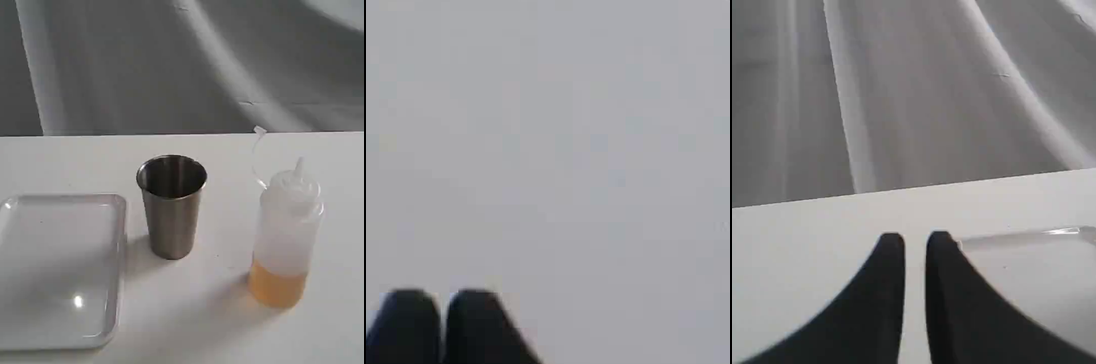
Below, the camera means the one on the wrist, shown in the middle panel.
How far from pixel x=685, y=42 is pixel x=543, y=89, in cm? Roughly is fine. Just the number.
15

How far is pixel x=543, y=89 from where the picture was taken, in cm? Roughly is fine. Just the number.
55

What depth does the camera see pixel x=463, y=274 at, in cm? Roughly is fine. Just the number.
41

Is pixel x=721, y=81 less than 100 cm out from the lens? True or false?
True

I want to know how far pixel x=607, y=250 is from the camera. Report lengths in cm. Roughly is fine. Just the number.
45

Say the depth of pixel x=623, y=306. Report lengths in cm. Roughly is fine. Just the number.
42

